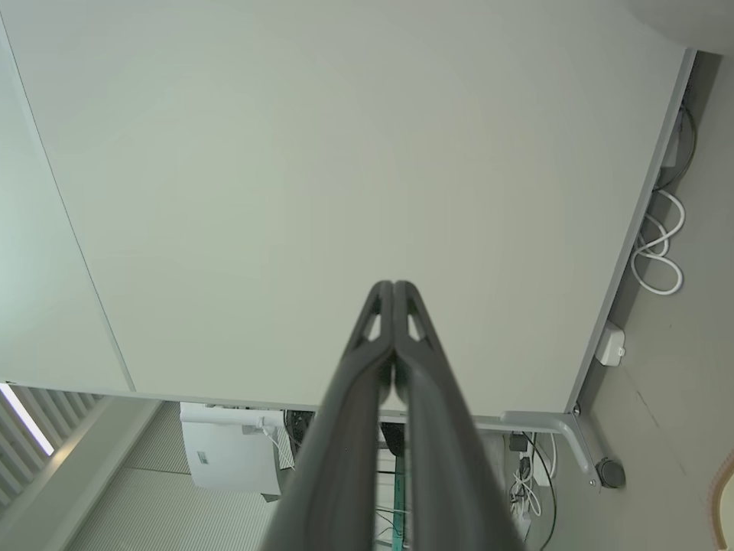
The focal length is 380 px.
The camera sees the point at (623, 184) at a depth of 26.2 in.
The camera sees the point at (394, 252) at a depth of 30.9 in.
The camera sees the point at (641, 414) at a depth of 29.8 in.
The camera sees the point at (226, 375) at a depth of 39.6 in.
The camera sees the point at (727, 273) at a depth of 21.8 in.
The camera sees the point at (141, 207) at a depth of 30.9 in.
